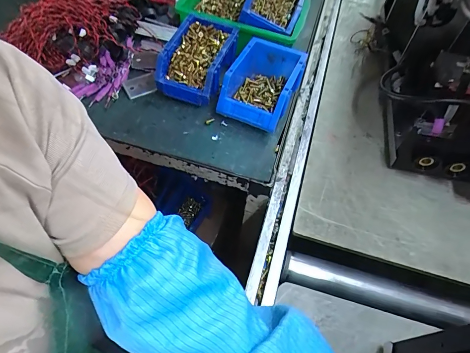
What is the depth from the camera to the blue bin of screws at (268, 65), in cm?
55.1
